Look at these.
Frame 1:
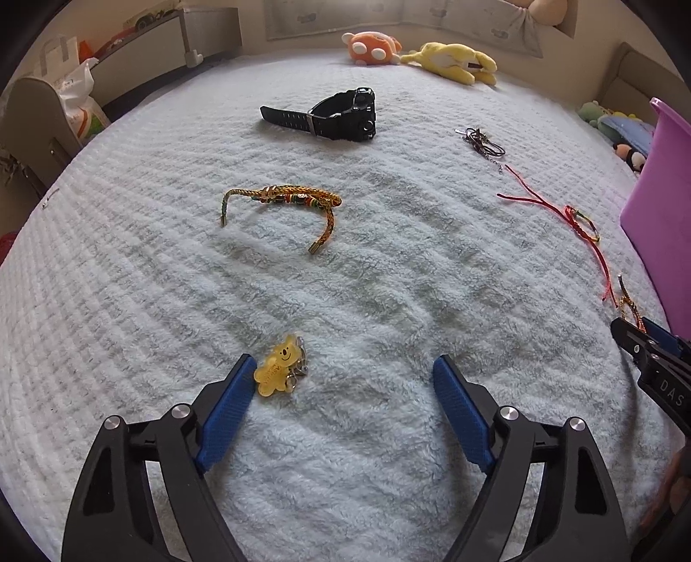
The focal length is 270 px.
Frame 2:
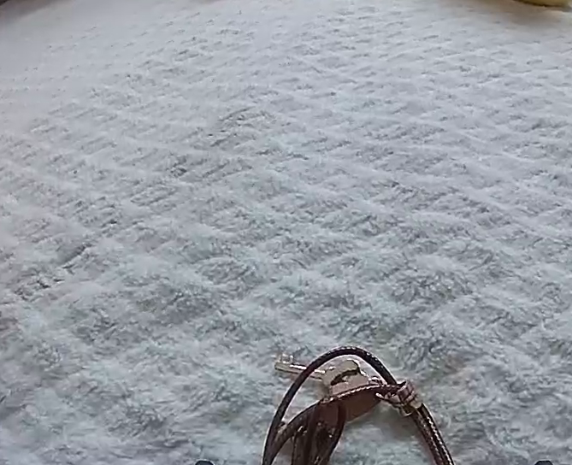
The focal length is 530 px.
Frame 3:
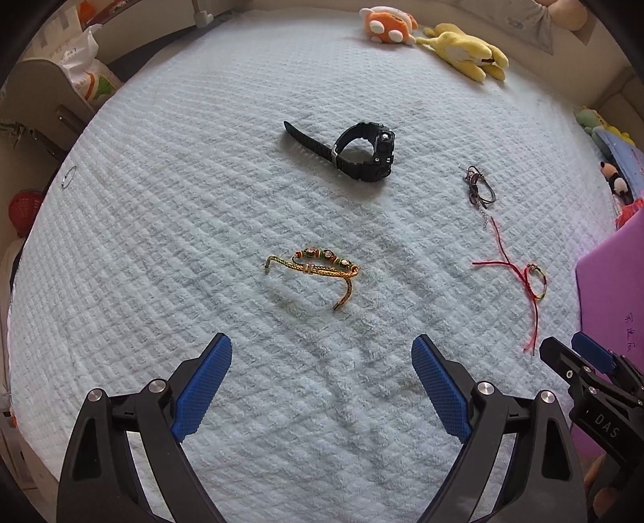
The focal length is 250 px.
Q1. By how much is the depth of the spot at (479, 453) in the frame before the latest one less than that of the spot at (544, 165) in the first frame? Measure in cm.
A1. 12.0 centimeters

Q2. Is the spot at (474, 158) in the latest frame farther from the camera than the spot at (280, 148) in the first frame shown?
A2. yes

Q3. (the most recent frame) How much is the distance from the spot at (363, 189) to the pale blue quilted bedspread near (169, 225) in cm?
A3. 20.8 centimeters

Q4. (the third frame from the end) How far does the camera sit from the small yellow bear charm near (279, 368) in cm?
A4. 10.2 centimeters

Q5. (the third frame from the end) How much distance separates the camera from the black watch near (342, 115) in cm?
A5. 19.4 centimeters

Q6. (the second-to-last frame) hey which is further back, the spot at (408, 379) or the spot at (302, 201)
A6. the spot at (302, 201)

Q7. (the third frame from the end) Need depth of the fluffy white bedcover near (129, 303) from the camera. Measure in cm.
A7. 12.1 centimeters

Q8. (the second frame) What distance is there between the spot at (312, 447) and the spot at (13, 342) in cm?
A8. 11.1 centimeters

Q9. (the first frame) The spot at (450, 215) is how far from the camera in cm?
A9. 15.5 centimeters

